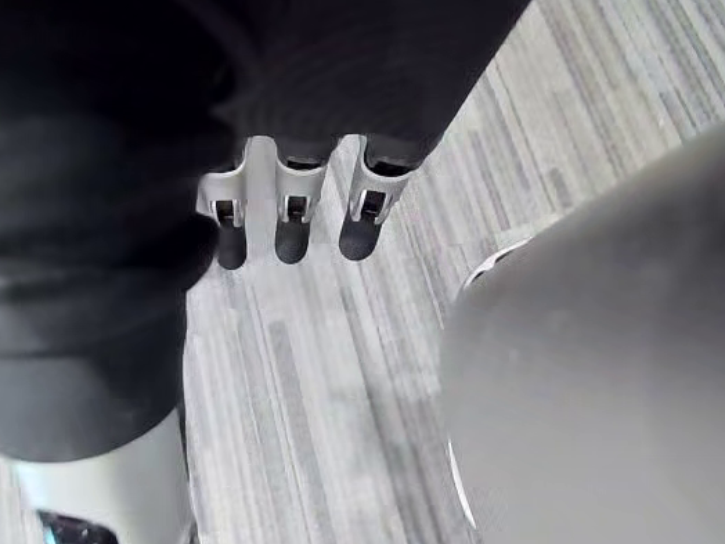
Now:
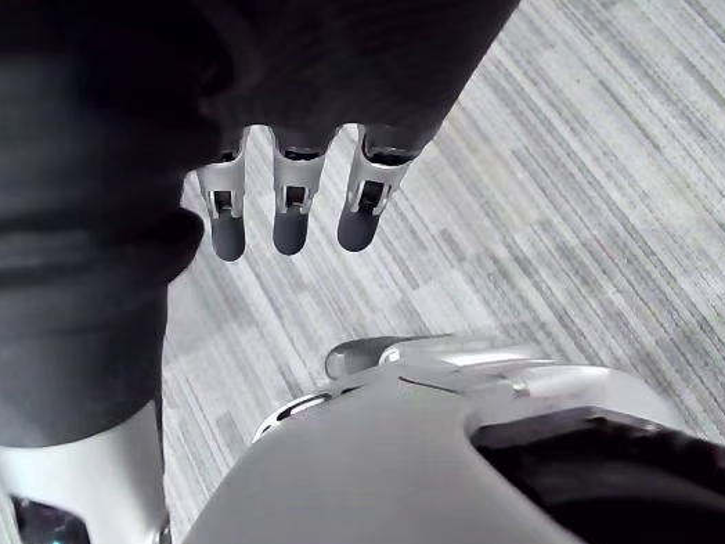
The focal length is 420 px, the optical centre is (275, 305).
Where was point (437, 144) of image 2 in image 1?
[573, 77]
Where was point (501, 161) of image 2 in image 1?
[644, 102]
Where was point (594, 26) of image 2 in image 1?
out of view
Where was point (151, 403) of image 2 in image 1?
on the gripper
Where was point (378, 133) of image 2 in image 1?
on the gripper
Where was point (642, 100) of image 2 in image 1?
out of view
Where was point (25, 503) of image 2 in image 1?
on the gripper
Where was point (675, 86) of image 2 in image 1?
out of view
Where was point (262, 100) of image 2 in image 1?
on the gripper
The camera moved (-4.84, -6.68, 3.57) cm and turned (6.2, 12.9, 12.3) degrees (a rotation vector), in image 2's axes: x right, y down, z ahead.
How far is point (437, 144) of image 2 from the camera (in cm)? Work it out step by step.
Match in image 1: (573, 77)
Lens distortion: small
Without the rotation = (573, 77) rotated by (-6.2, -12.9, -12.3) degrees = (398, 113)
Disparity in x = 398 - 437 = -39 px
Pixels from centre = 398 - 275 = 123 px
Depth = (focal length · move right - pixels from centre · move ahead) / disparity = (420 · (-4.84) - 123 · 3.57) / (-39) = (-2032.8 - 439.11) / (-39) = -2471.91 / (-39) = 63.4 cm
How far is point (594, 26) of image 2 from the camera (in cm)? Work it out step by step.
Match in image 1: out of view, so can't triangulate
Depth by eye ≈ 59.1 cm
